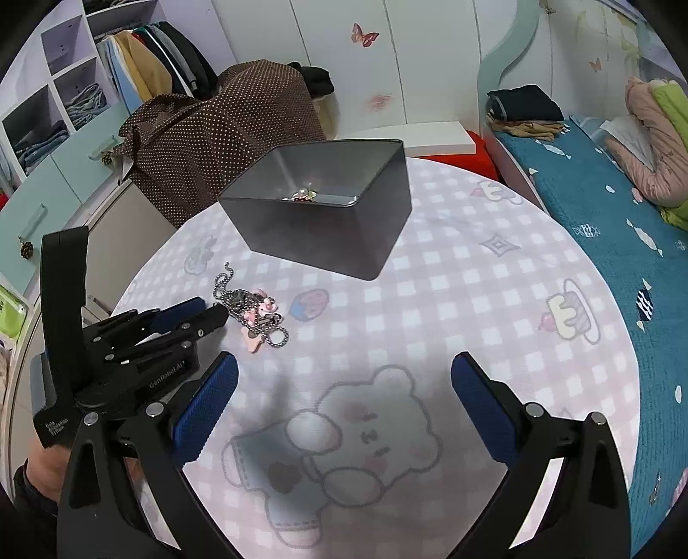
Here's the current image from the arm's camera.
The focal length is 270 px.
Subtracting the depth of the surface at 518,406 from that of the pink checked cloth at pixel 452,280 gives eleven centimetres.
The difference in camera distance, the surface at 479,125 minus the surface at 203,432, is ninety-seven centimetres.
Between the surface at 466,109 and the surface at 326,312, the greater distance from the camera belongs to the surface at 466,109.
